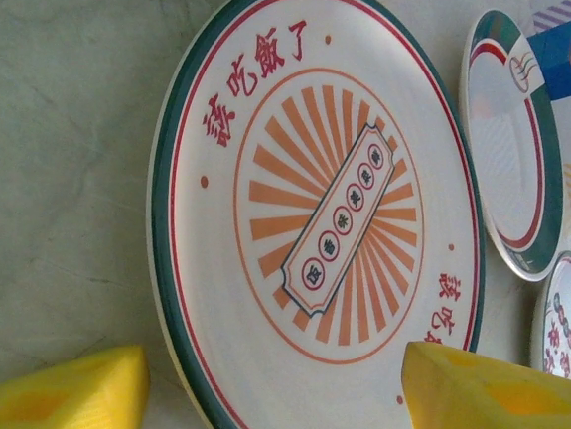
**Question:** What's the range from the camera to the sunburst plate seen at (327,215)?
**Answer:** About 14.5 cm

**Question:** depth from camera for the point at (365,336)
**Answer:** About 15.3 cm

**Question:** Which is the more distant of the point at (497,157) and the point at (218,39)?
**Answer:** The point at (497,157)

**Question:** Find the depth of the point at (483,169).
**Answer:** About 25.3 cm

**Question:** For this photo, is the point at (520,211) or the point at (94,119) closer to the camera?
**Answer:** The point at (94,119)

**Question:** Guess how far the point at (206,10) is from the lens.
**Answer:** About 12.1 cm

**Question:** Distance between the point at (497,157) and the sunburst plate seen at (327,215) please
**Answer:** About 18.6 cm

**Question:** What's the 3D distance the point at (520,211) to the point at (206,10)?
**Answer:** About 26.6 cm

